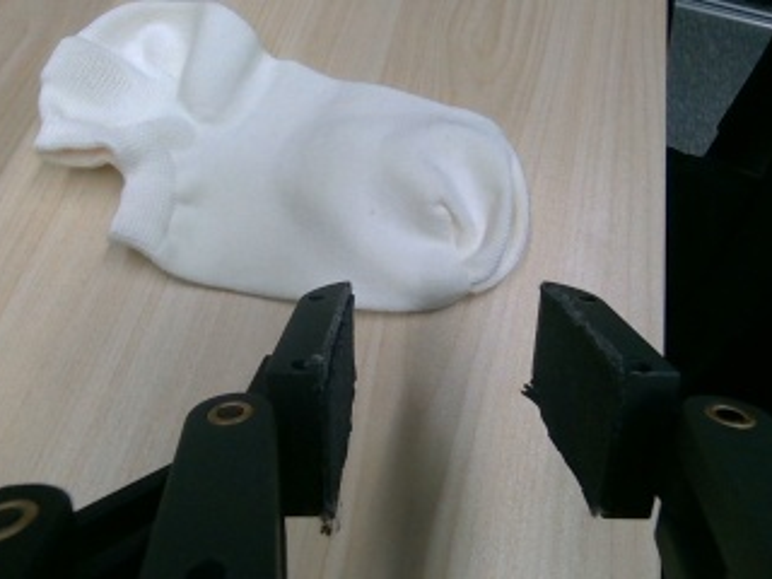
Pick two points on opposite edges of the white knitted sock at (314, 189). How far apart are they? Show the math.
Physical size: about 15.5 cm
Edge pixels: (44, 75), (508, 272)
Apparent size = sqrt((508 - 44)^2 + (272 - 75)^2) = 504 px
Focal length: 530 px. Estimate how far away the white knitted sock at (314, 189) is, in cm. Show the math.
Depth = focal length * physical size / apparent size = 530 * 15.5 / 504 = 16.3 cm
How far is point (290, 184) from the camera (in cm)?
16.8
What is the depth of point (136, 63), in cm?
17.8
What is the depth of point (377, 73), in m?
0.189
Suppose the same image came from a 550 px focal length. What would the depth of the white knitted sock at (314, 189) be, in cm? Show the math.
Depth = focal length * physical size / apparent size = 550 * 15.5 / 504 = 16.9 cm
